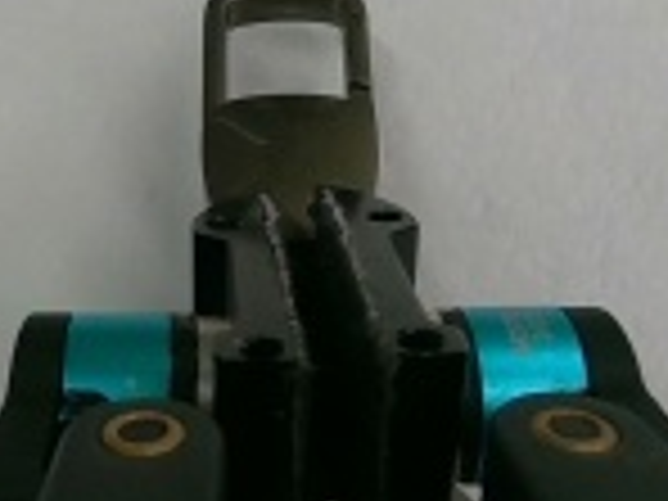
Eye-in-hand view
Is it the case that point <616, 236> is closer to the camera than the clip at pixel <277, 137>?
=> no
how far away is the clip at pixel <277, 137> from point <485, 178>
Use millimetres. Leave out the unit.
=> 40
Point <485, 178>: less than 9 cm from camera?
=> no
